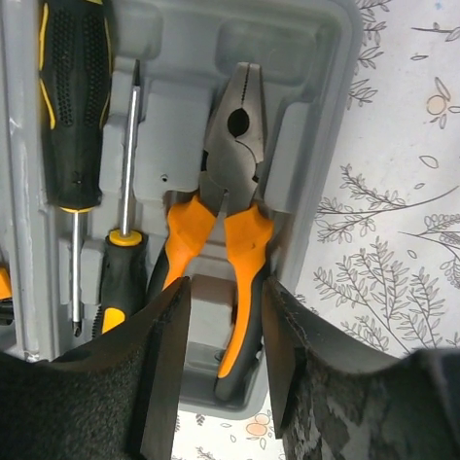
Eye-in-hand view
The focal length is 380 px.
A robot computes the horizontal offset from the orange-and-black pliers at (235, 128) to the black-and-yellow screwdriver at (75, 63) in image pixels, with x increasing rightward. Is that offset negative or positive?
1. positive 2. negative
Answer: 2
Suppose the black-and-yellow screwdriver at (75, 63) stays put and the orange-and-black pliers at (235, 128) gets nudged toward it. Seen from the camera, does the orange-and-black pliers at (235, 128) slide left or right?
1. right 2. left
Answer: 2
